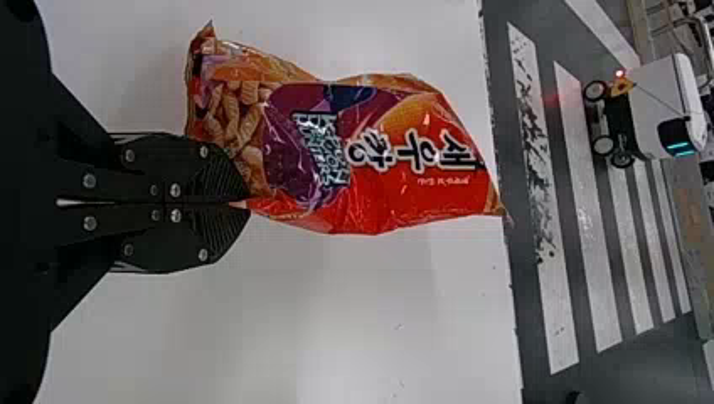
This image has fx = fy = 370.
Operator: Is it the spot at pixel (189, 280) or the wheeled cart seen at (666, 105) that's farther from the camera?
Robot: The wheeled cart seen at (666, 105).
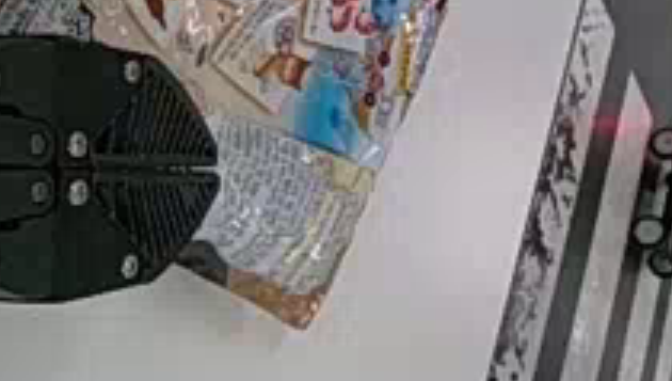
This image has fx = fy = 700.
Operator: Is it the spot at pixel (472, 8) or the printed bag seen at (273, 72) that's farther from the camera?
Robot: The spot at pixel (472, 8).
